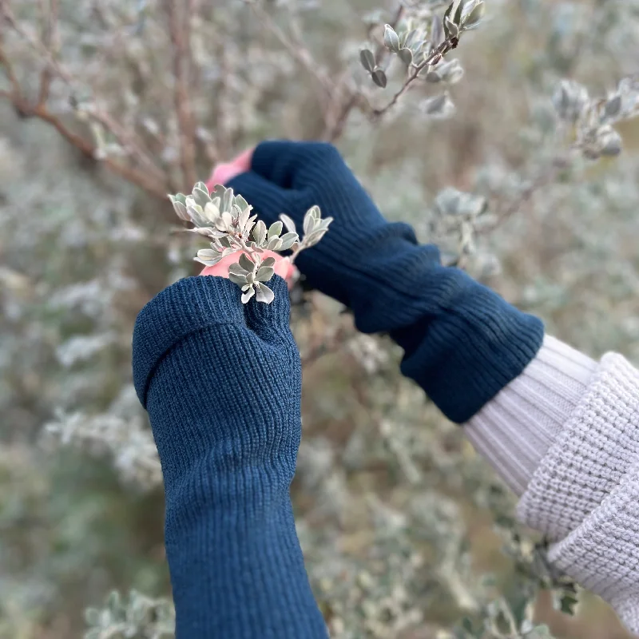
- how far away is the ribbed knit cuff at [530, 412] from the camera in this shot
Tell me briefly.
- 49.6 centimeters from the camera.
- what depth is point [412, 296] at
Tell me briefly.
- Close to 50.8 centimeters.
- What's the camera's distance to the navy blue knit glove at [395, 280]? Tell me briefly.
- The depth is 50.8 centimeters.
